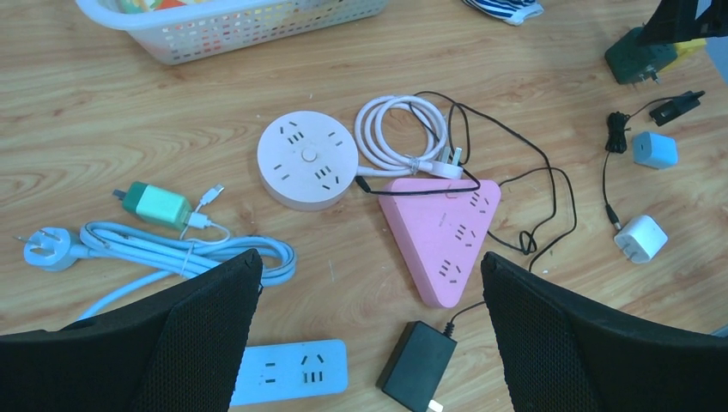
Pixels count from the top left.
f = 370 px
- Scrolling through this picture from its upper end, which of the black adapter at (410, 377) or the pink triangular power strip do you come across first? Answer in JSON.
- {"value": "the pink triangular power strip"}
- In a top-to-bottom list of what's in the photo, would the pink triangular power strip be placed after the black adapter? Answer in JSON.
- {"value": "no"}
